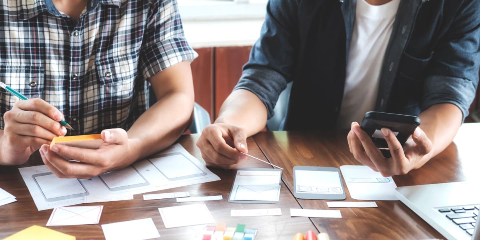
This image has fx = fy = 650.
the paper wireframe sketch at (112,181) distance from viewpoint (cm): 91.4
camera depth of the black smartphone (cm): 87.2
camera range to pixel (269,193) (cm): 88.5
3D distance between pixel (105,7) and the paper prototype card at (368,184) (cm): 53.0
